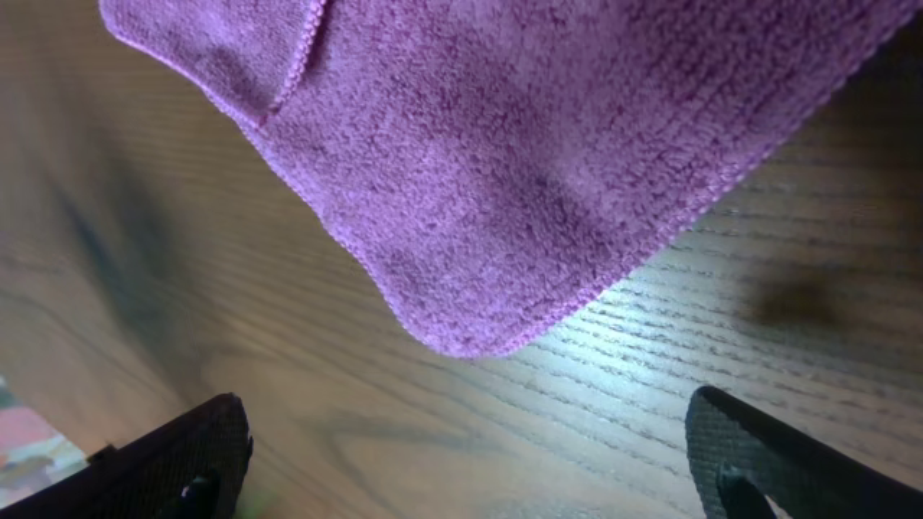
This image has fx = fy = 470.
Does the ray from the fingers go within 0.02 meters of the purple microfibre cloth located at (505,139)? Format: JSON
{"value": false}
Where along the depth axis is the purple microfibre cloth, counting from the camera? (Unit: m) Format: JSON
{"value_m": 0.116}
